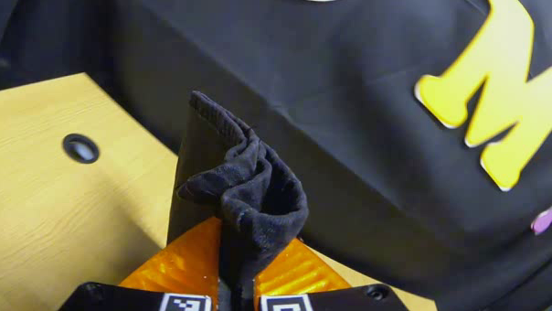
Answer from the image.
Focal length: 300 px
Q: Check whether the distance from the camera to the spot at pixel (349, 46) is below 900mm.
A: Yes.
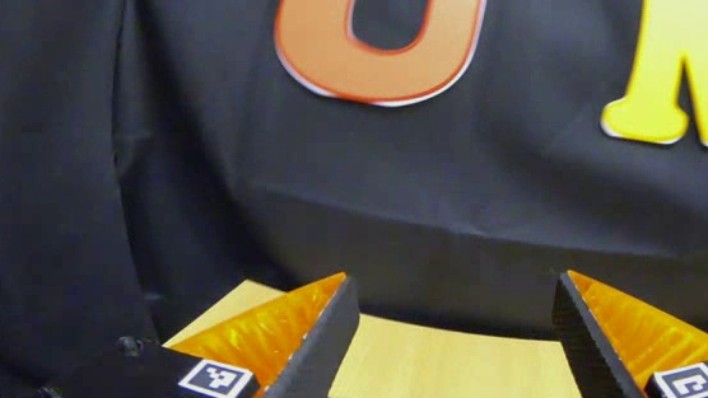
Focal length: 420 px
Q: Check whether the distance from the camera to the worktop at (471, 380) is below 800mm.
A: Yes.
